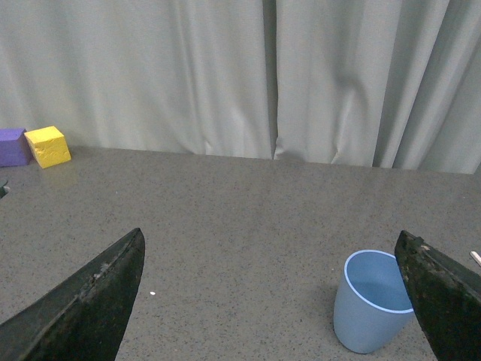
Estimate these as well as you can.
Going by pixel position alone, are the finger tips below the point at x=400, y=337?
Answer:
no
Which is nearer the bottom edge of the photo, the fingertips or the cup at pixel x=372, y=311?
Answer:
the cup at pixel x=372, y=311
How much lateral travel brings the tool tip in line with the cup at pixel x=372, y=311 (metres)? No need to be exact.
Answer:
right by 0.11 m
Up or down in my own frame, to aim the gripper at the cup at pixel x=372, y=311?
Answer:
down
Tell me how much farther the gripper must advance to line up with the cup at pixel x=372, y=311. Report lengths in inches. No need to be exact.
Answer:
4 in
